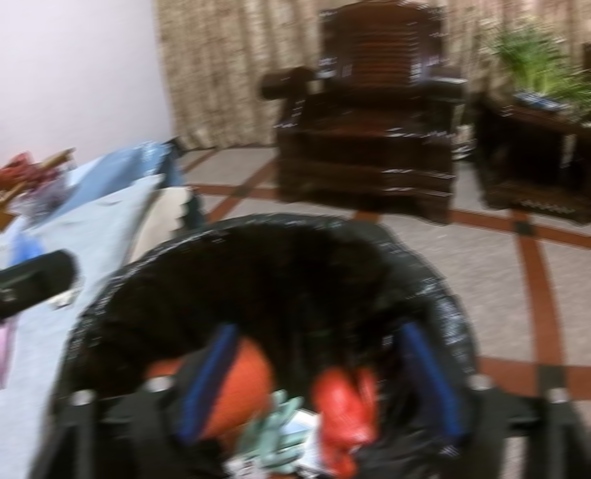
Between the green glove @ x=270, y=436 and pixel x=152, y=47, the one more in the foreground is the green glove @ x=270, y=436.
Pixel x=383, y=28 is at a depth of 1.246 meters.
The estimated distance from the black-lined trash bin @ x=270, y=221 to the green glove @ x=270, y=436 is 0.255 meters.
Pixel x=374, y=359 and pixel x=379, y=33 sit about 1.664 meters from each other.
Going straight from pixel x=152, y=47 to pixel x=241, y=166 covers 1.499 meters.
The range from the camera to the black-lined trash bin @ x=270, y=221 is 0.301 meters.
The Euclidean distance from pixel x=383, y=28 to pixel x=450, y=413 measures 1.758 meters.
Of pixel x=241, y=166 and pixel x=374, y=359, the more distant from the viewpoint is pixel x=241, y=166.
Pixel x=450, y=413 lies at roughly 0.056 meters from the camera.
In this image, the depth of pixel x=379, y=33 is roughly 1.270 meters.
